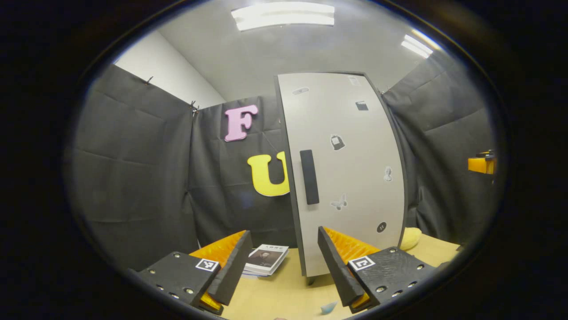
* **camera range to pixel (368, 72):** 50.6 inches.
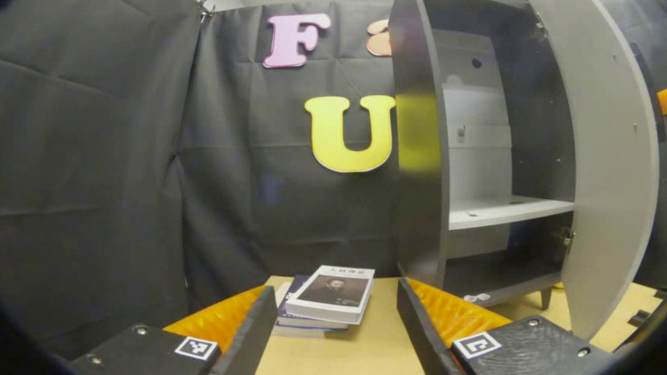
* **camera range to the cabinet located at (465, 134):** 27.8 inches.
